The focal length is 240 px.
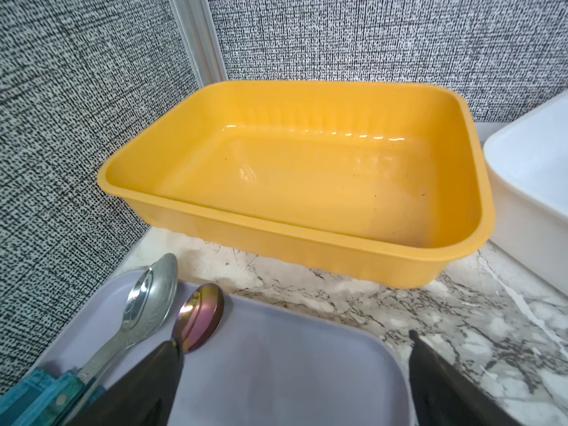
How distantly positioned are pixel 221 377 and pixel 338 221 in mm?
163

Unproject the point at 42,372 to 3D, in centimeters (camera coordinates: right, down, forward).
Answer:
(-17.3, 10.7, 17.1)

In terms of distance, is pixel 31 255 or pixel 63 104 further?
pixel 63 104

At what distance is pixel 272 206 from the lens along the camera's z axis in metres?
0.270

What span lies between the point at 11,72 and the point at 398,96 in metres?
0.388

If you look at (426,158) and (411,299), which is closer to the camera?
(411,299)

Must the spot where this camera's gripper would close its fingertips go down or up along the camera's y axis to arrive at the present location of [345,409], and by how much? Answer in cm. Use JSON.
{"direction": "down", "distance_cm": 6.6}

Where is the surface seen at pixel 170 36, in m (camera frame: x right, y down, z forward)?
(-0.176, -0.258, 0.377)

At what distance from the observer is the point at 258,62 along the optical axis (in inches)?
17.29

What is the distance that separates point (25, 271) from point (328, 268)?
28.4 cm

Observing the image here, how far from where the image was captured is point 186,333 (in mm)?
175

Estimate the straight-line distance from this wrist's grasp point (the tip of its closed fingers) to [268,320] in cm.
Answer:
9.9

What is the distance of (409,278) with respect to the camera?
167mm

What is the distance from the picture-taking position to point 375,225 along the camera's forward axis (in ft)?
0.777

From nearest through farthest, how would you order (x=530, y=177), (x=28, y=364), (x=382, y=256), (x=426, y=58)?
1. (x=382, y=256)
2. (x=28, y=364)
3. (x=530, y=177)
4. (x=426, y=58)

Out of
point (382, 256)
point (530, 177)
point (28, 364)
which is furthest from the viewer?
point (530, 177)

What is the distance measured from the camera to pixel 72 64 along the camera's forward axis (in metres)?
0.260

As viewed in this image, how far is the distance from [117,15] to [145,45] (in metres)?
0.041

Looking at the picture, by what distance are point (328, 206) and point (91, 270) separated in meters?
0.286

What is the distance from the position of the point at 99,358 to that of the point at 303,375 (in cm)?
15.2

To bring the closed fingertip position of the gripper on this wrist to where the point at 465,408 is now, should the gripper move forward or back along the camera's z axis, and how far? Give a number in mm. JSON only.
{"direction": "back", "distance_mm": 33}

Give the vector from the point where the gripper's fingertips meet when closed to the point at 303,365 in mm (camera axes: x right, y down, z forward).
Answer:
(12, 48, 71)

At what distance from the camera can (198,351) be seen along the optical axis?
180 mm

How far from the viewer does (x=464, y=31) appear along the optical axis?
1.117ft

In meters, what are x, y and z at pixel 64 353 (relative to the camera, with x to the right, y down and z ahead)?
(-0.174, 0.104, 0.188)

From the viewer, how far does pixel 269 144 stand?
0.354m

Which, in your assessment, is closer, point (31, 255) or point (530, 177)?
point (31, 255)
